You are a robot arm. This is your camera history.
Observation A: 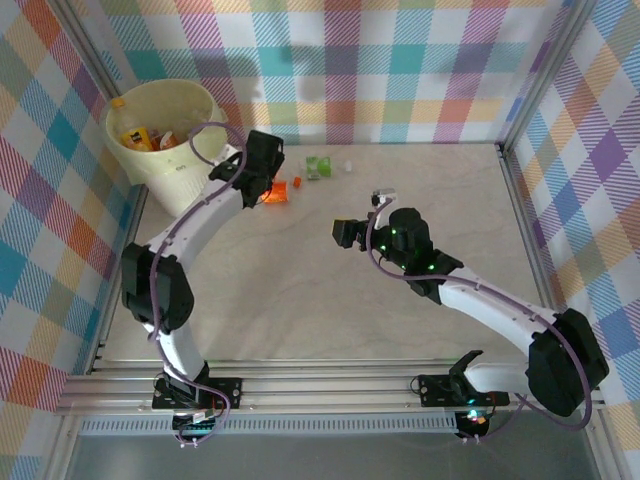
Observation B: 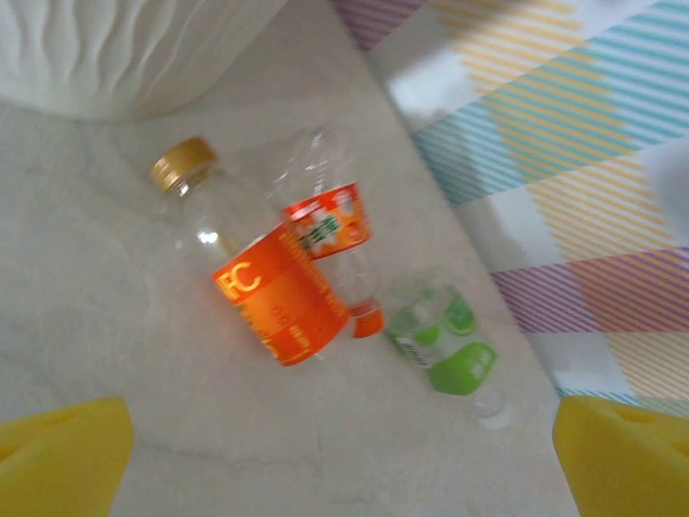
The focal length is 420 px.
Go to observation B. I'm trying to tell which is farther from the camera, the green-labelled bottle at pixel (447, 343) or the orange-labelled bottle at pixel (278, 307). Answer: green-labelled bottle
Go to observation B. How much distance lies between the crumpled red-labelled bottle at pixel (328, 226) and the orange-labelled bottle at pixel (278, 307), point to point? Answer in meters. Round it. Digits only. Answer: 0.07
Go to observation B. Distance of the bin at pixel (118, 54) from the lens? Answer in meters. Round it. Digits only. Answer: 0.19
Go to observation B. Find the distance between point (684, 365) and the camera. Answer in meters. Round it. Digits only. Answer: 0.38
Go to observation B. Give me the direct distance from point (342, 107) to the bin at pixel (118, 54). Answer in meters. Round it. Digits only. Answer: 0.21
